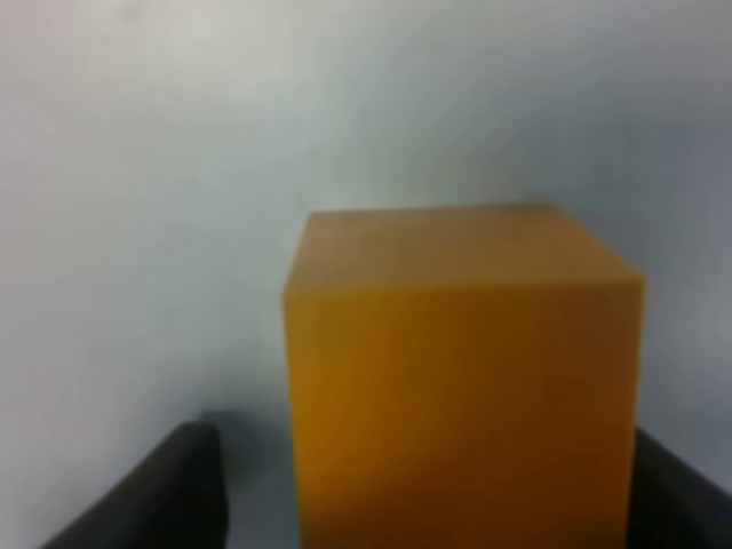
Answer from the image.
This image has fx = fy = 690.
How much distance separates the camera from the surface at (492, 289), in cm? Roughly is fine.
That's 8 centimetres.
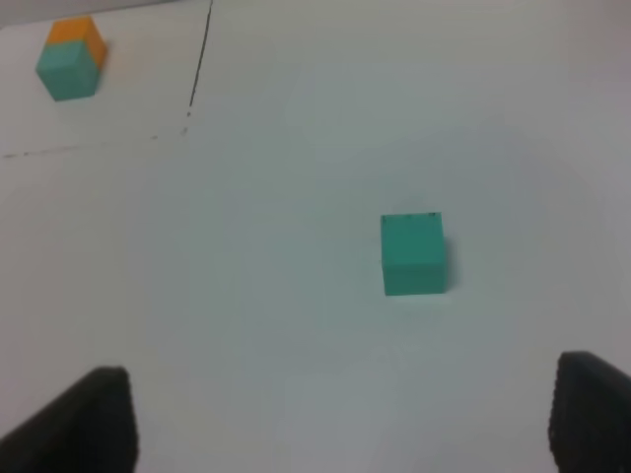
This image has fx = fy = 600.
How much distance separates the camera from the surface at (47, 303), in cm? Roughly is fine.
That's 44 centimetres.
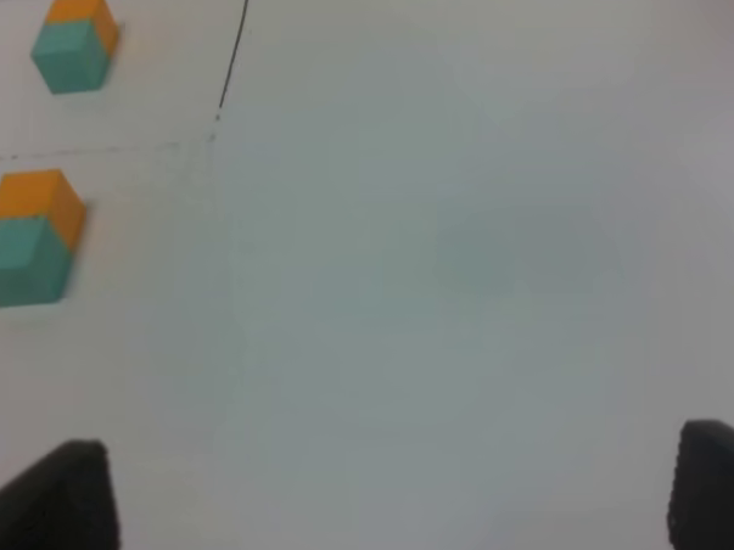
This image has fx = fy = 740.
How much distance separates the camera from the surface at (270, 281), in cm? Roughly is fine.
That's 45 centimetres.
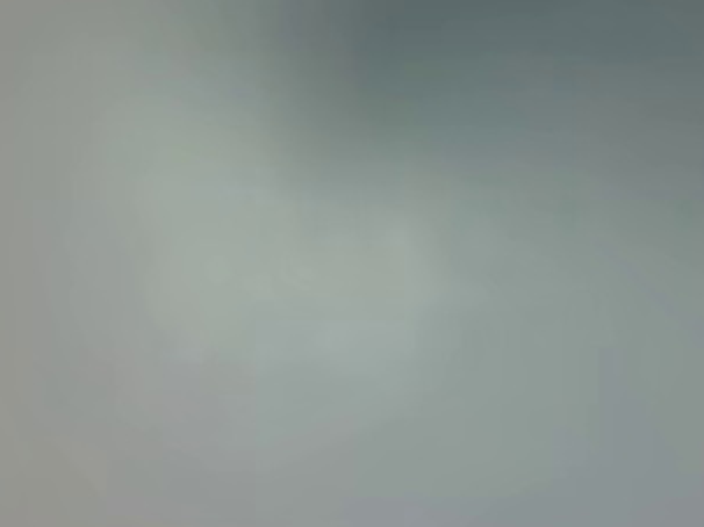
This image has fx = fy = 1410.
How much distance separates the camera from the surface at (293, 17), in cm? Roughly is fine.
That's 20 centimetres.
